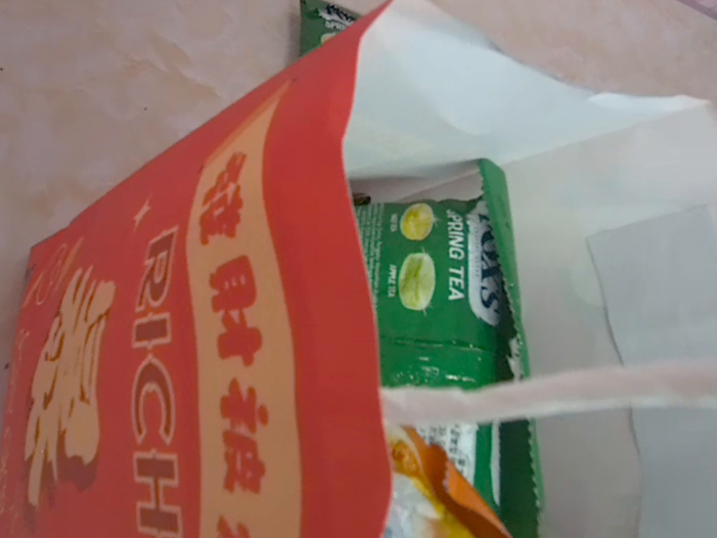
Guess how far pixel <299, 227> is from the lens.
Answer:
11.1 centimetres.
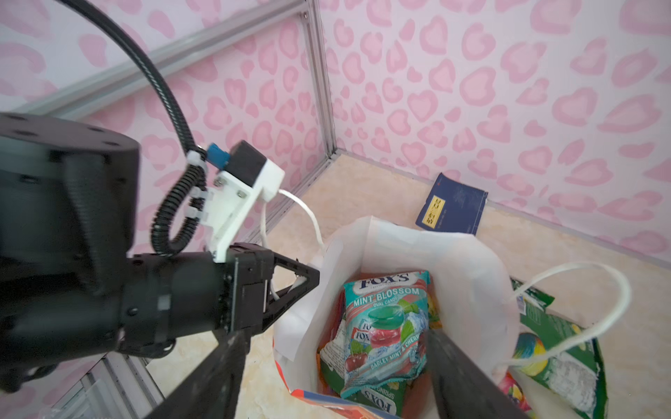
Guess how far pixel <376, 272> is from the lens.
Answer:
35.2 centimetres.
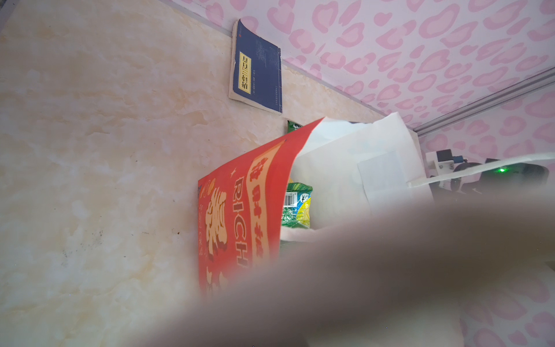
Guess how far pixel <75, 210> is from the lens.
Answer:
25.6 centimetres.
